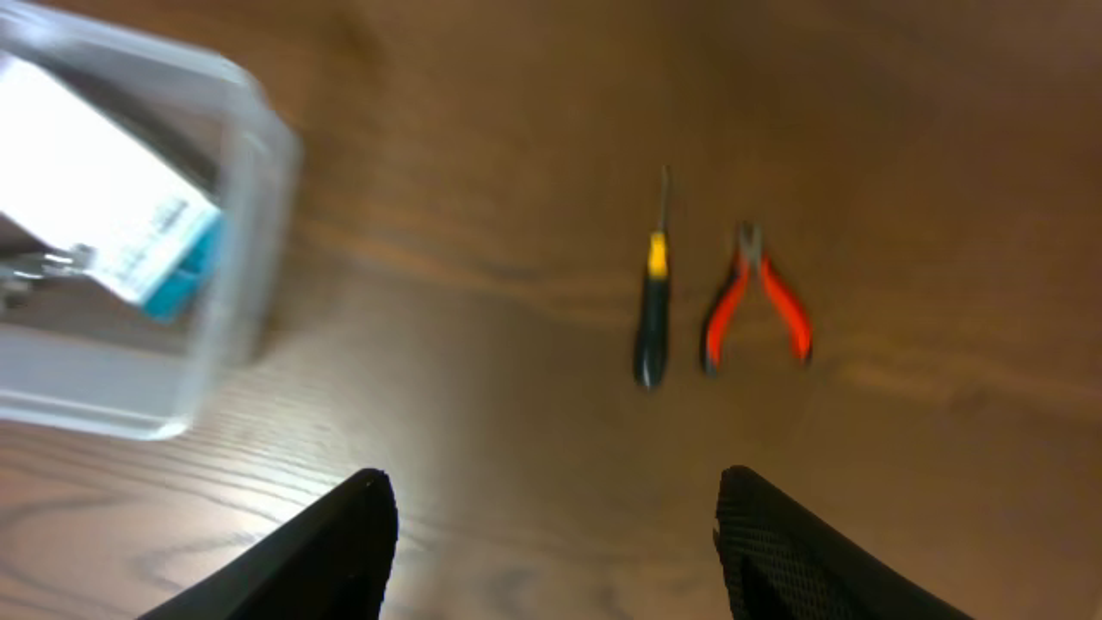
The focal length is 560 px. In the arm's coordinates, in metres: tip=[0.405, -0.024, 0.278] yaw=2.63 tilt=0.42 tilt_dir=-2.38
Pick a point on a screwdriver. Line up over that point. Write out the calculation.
Screwdriver: pixel (651, 336)
Going straight down, the gripper lands at: (494, 346)
Offset right in the image ≈ 0.104 m
Offset up in the image ≈ 0.008 m
Image right, in the arm's axes = (cos(yaw), sin(yaw)) = (cos(2.63), sin(2.63)) = (-0.872, 0.490)
Image up, in the arm's axes = (-sin(yaw), cos(yaw)) = (-0.490, -0.872)
Move = offset right · image right + offset up · image up = 0.104 · (-0.872, 0.490) + 0.008 · (-0.490, -0.872) = (-0.095, 0.044) m
Goal = tip + move = (0.405, -0.024) + (-0.095, 0.044) = (0.310, 0.020) m
Length of the move = √((-0.095)² + 0.044²) = 0.105 m
Already lined up (within 0.02 m)? 0.105 ≥ 0.02, so no
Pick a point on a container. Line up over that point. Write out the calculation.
Container: pixel (109, 372)
Going straight down, the gripper lands at: (494, 346)
Offset right in the image ≈ -0.246 m
Offset up in the image ≈ -0.015 m
Image right, in the arm's axes = (cos(yaw), sin(yaw)) = (cos(2.63), sin(2.63)) = (-0.872, 0.490)
Image up, in the arm's axes = (-sin(yaw), cos(yaw)) = (-0.490, -0.872)
Move = offset right · image right + offset up · image up = -0.246 · (-0.872, 0.490) + (-0.015) · (-0.490, -0.872) = (0.222, -0.107) m
Goal = tip + move = (0.405, -0.024) + (0.222, -0.107) = (0.627, -0.131) m
Length of the move = √(0.222² + (-0.107)²) = 0.246 m
Already lined up (within 0.02 m)? 0.246 ≥ 0.02, so no
